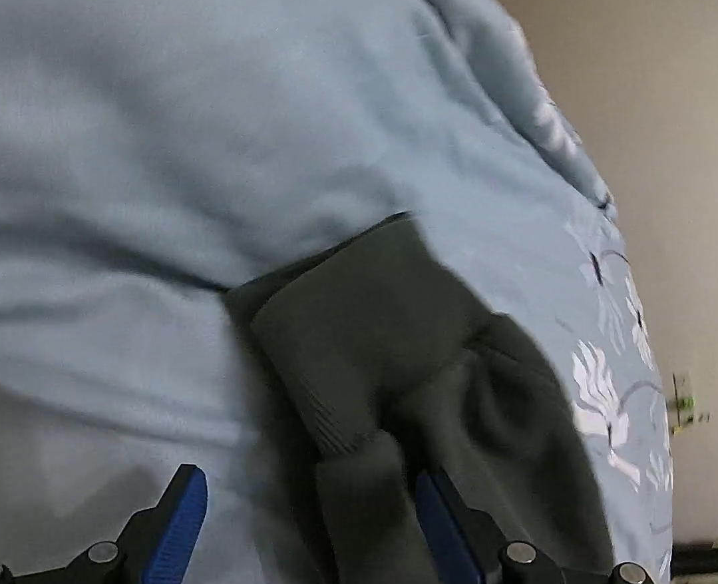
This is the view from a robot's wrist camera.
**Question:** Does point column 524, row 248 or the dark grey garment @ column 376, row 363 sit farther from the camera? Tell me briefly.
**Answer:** Looks like point column 524, row 248.

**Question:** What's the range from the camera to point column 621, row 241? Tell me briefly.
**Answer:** Somewhere near 71.9 centimetres.

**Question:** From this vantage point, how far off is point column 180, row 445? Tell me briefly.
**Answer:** 13.2 centimetres, roughly.

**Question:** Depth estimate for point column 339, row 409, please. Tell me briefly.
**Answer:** Estimated at 14.8 centimetres.

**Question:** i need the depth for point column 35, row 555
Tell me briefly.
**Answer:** Maybe 8.0 centimetres.

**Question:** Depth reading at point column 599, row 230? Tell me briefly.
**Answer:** The camera is 61.2 centimetres from point column 599, row 230.

